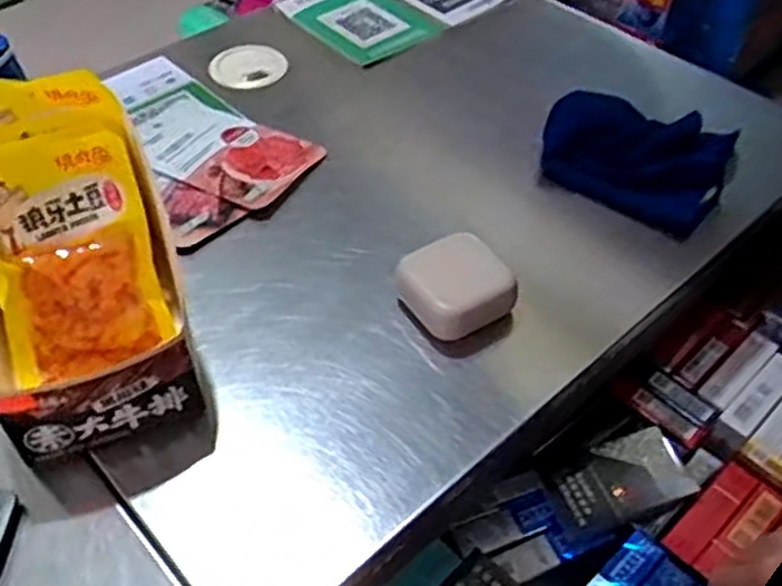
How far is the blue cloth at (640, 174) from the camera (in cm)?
58.7
